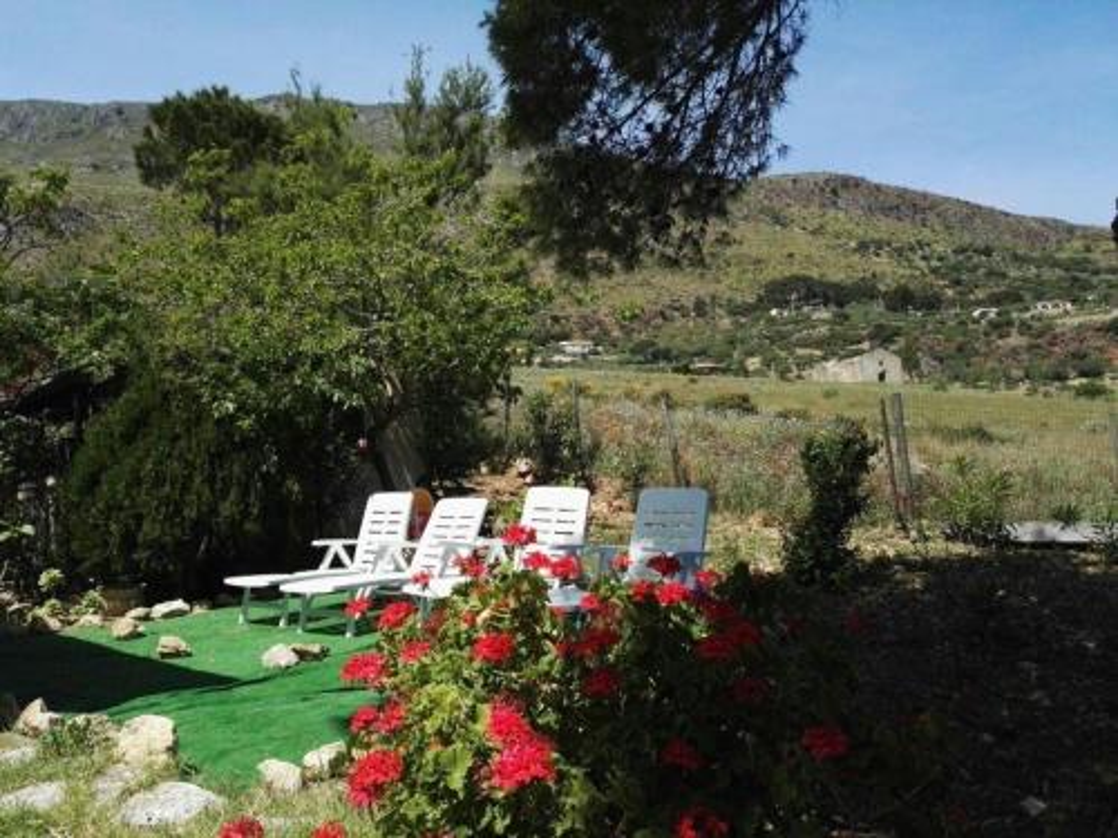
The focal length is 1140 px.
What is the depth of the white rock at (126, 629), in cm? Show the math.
Edges: (109, 628), (143, 628)
True size: about 23.2 cm
Size in pixels = 143 - 109 = 34 px
Distance from the camera = focal length * true size / size in pixels = 1140 * 23.2 / 34 = 777.9 cm
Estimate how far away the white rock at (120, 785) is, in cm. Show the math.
Edges: (94, 799), (140, 770)
True size: about 20.5 cm
Size in pixels = sqrt((140 - 94)^2 + (799 - 770)^2) = 54 px
Distance from the camera = focal length * true size / size in pixels = 1140 * 20.5 / 54 = 432.8 cm
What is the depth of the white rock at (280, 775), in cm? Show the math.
Edges: (259, 775), (303, 775)
True size: about 16.0 cm
Size in pixels = 303 - 259 = 44 px
Distance from the camera = focal length * true size / size in pixels = 1140 * 16.0 / 44 = 414.5 cm
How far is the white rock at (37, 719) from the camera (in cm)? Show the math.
Edges: (43, 700), (14, 731)
True size: about 19.4 cm
Size in pixels = sqrt((43 - 14)^2 + (731 - 700)^2) = 42 px
Distance from the camera = focal length * true size / size in pixels = 1140 * 19.4 / 42 = 526.6 cm
